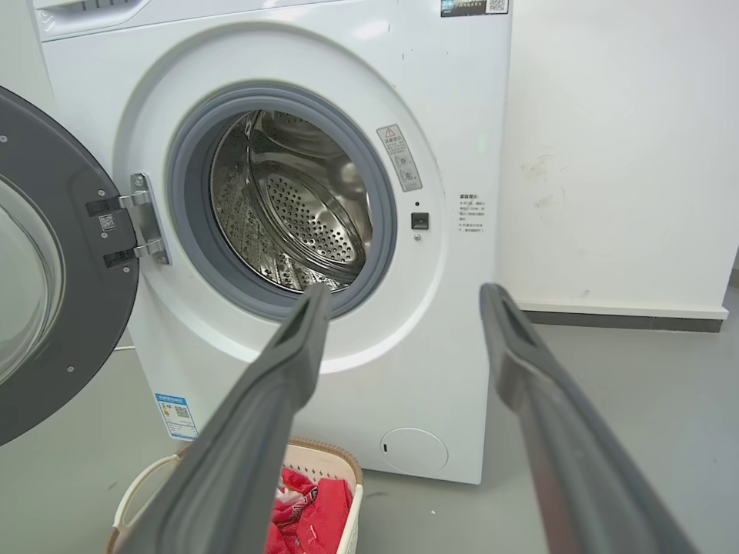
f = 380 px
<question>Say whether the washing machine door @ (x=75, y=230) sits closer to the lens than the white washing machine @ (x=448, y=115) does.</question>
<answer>no</answer>
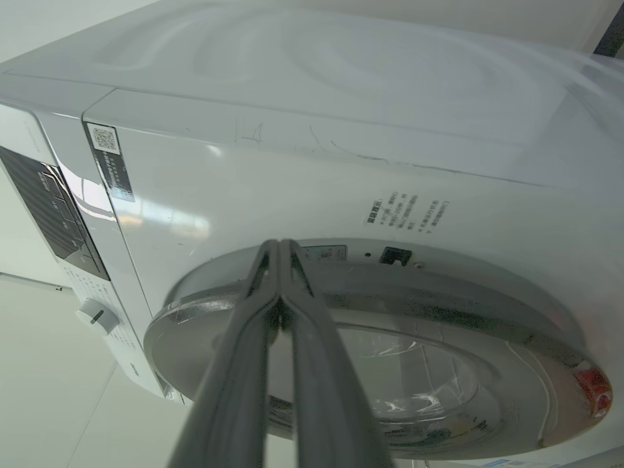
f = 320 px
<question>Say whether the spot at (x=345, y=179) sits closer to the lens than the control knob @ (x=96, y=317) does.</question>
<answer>yes</answer>
